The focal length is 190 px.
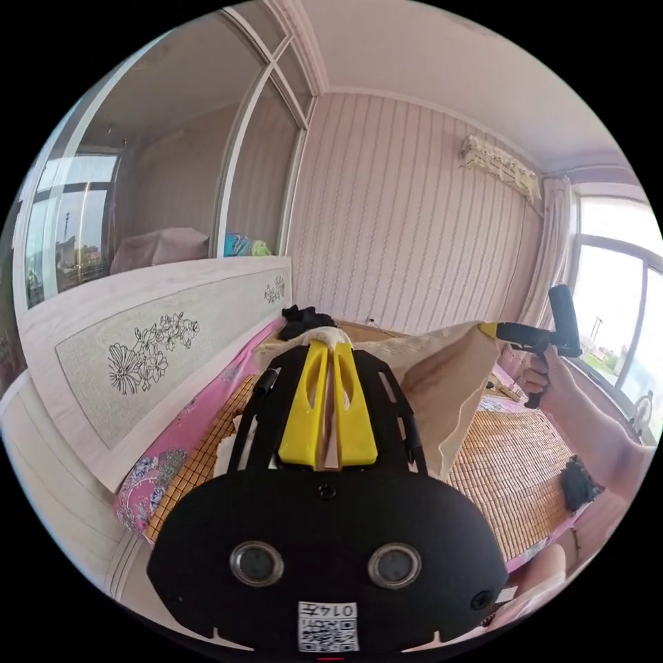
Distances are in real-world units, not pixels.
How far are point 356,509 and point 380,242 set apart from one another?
5.224 feet

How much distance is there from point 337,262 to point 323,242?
20.1 centimetres

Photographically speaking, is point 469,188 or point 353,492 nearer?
point 353,492

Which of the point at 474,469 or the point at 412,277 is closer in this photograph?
the point at 474,469

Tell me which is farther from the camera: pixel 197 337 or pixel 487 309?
pixel 487 309

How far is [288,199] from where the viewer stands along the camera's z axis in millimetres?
1247

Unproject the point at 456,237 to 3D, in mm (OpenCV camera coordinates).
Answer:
(968, -809, 1251)

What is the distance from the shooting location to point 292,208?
52.43 inches

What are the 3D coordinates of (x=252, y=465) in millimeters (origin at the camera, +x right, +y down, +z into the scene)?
(-28, 43, 55)

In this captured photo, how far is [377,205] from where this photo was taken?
125.3 cm

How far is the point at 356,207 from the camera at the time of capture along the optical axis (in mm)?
1282

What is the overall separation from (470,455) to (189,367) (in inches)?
47.12

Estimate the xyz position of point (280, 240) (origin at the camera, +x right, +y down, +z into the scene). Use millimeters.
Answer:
(-435, -767, 1378)

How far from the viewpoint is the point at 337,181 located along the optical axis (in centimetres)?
120.3

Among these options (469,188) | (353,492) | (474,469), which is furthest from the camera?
(469,188)

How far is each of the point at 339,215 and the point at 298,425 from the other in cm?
159.4

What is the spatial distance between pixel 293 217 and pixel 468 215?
1412 millimetres

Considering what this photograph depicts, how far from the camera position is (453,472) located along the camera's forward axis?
522 mm

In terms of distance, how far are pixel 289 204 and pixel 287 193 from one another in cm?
9.6

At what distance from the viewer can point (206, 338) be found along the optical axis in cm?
75.1

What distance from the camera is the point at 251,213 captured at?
50.58 inches

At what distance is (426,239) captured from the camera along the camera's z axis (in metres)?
1.311

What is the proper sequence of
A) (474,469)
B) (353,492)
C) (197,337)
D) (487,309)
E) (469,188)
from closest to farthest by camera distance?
(353,492) → (474,469) → (197,337) → (469,188) → (487,309)
